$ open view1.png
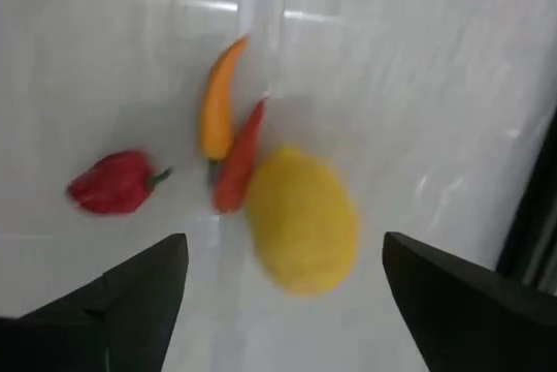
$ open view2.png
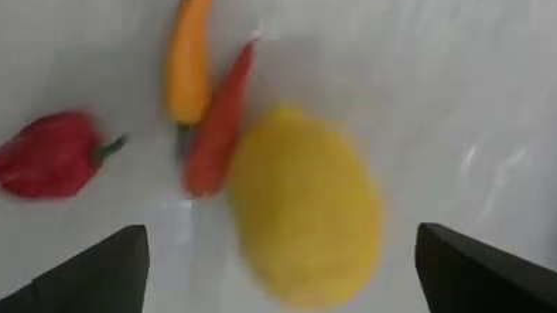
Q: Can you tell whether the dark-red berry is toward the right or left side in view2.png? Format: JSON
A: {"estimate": "left"}
